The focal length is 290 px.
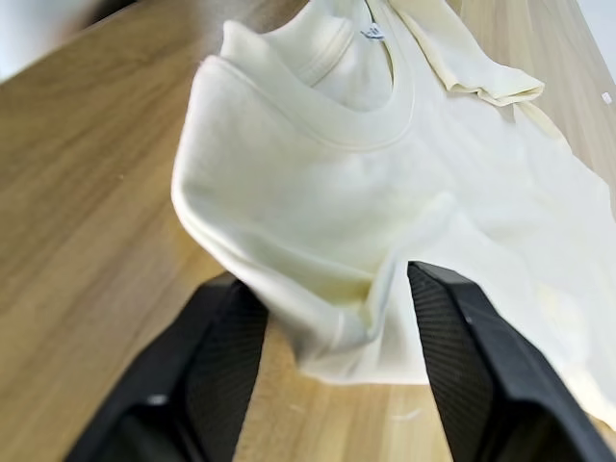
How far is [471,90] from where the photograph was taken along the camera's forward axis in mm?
258

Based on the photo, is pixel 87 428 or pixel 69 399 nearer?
pixel 87 428

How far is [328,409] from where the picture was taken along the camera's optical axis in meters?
0.108

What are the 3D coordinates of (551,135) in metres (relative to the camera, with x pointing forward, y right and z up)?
(0.326, 0.265, 0.126)

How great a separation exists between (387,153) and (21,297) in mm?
163

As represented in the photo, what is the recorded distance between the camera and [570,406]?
0.051 m

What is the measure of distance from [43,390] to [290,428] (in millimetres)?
82

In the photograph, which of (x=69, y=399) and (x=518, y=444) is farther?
(x=69, y=399)

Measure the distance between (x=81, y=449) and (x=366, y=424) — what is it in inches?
3.87

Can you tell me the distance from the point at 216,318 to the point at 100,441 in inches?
1.04

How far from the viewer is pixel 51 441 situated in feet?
0.304

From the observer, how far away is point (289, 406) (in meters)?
0.101

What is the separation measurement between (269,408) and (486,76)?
33.0cm

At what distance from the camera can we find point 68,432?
94mm

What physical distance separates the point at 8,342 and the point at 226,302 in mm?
84

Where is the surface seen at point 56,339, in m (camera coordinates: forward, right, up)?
(0.094, -0.084, -0.030)

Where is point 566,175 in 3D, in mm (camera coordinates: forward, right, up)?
(315, 272, 78)

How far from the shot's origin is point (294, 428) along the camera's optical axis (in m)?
0.101

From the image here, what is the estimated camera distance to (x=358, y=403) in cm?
11.5

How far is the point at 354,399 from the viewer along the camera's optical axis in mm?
115
